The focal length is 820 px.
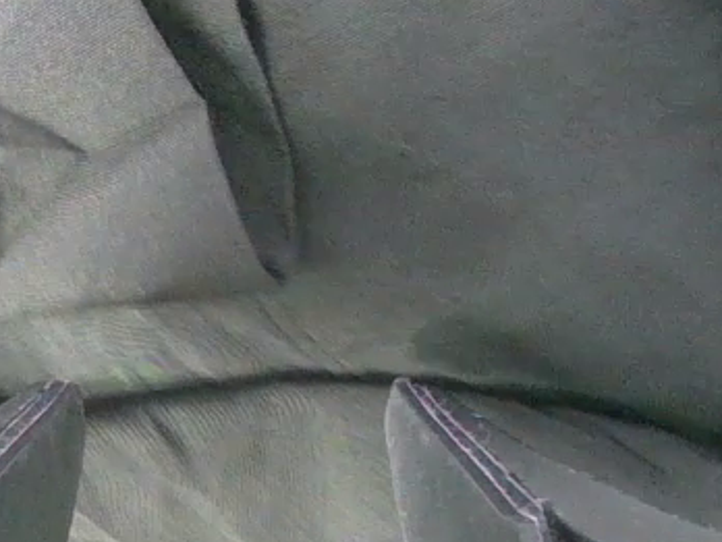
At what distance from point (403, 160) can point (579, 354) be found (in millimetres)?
47

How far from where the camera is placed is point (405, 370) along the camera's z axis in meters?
0.159

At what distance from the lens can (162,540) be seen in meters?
0.185

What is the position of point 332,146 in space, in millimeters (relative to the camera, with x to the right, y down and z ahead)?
(-5, -21, 141)

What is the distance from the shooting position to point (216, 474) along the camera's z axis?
0.178 metres

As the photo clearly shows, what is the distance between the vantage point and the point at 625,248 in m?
0.141

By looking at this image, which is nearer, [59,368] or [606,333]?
[606,333]

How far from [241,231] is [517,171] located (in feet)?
0.158

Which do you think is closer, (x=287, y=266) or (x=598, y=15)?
(x=598, y=15)

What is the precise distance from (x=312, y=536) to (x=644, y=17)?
0.384ft

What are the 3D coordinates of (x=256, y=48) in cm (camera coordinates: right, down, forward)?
(-1.7, -3.7, 13.5)

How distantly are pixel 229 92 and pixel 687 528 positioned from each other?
0.311ft

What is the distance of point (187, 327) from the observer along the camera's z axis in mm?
167

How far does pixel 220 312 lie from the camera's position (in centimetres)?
16.4

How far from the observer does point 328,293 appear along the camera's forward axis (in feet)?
0.510

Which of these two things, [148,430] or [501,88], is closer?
[501,88]

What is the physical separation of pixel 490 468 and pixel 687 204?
6.0cm

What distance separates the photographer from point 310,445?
0.169 metres

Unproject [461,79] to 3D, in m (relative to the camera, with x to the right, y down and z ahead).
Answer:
(0.015, -0.030, 0.131)

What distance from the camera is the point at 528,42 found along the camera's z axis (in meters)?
0.128

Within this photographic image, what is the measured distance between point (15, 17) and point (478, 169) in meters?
0.084
